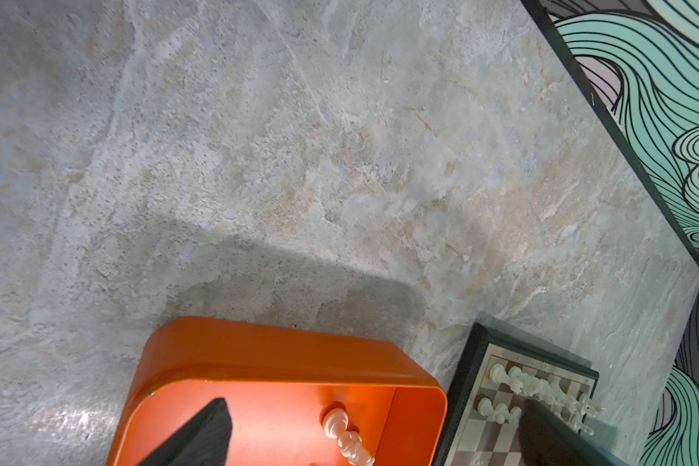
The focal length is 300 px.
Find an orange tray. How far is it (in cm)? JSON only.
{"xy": [283, 374], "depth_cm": 14.9}
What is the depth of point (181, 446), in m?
0.072
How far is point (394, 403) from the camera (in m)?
0.259
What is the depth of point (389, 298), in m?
0.247
